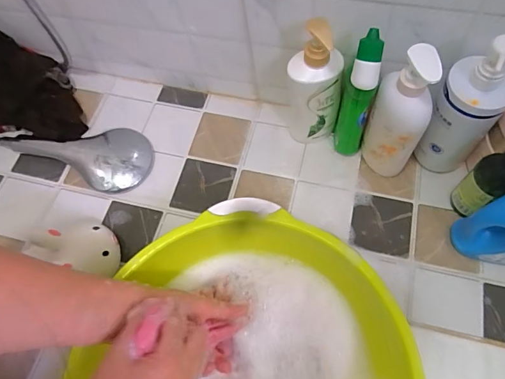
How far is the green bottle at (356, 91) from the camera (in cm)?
56.0
